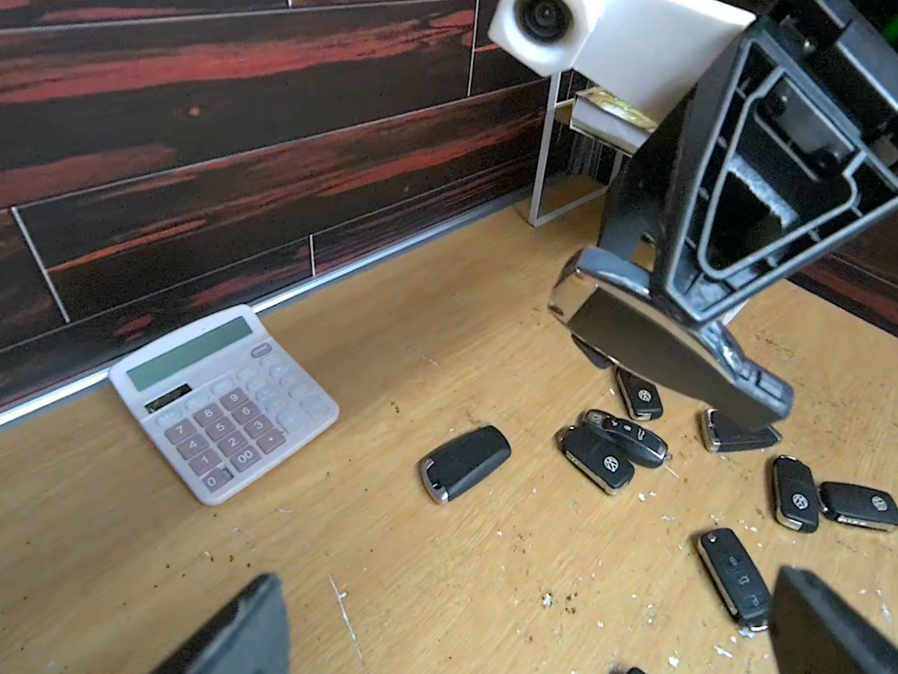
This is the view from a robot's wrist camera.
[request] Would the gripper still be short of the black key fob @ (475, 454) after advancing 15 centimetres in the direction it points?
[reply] Yep.
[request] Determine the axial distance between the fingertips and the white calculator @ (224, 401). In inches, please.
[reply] Something like 11.6 inches.
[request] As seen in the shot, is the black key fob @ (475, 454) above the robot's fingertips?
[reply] Yep.
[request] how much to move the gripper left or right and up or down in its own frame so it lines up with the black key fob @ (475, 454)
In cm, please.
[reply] The alignment correction needed for the black key fob @ (475, 454) in the gripper frame is 3.9 centimetres to the left and 22.0 centimetres down.
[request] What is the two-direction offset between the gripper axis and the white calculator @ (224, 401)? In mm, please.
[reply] It's 249 millimetres to the left and 183 millimetres down.
